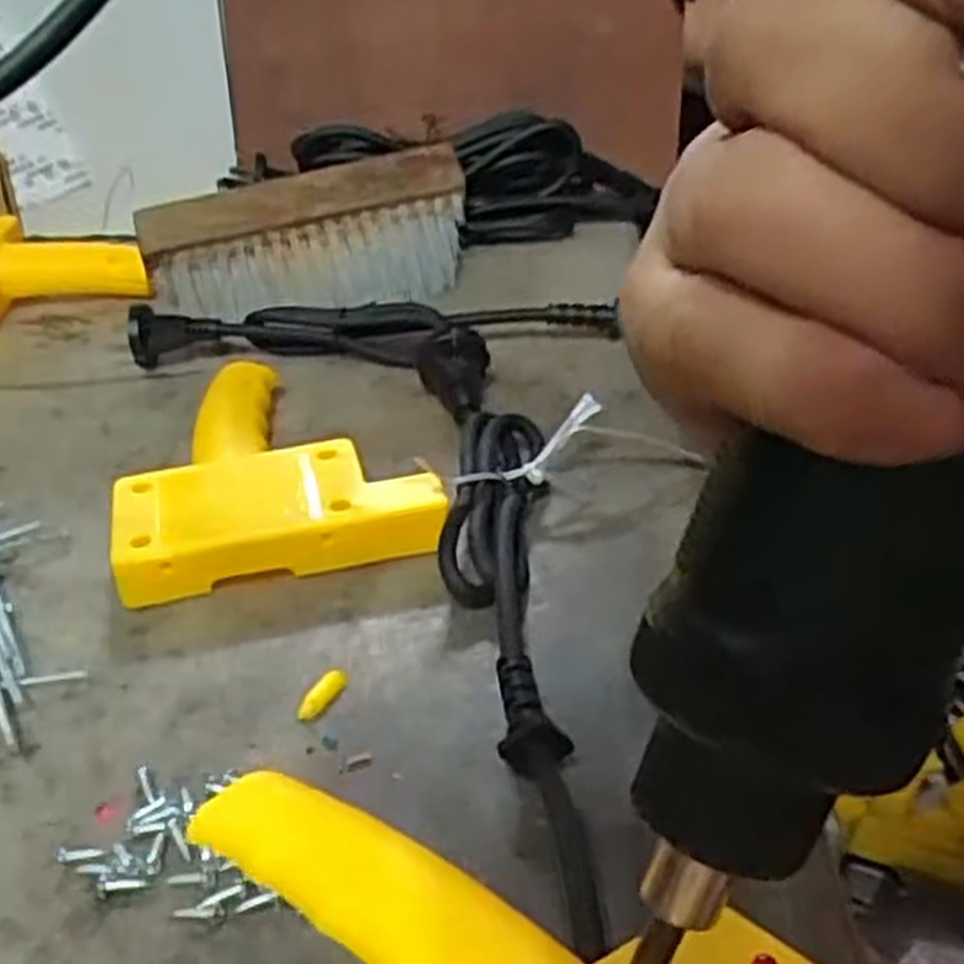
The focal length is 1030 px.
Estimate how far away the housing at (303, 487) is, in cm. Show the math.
Opposite edges: (109, 548), (445, 485)
Actual size: about 14.6 cm
Apparent size = sqrt((445 - 109)^2 + (548 - 485)^2) = 342 px
Depth = focal length * actual size / apparent size = 1030 * 14.6 / 342 = 44.0 cm
